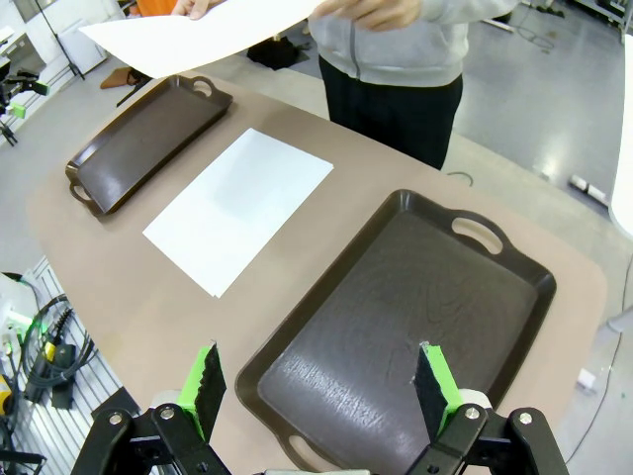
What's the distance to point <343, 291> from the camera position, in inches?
Around 19.4 inches
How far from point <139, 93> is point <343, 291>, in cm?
Around 83.2 centimeters
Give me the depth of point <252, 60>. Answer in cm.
Around 244.5 centimeters
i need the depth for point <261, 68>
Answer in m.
Around 2.390 meters
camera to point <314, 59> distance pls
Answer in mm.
Around 2359 millimeters
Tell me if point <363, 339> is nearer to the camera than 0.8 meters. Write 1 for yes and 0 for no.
1
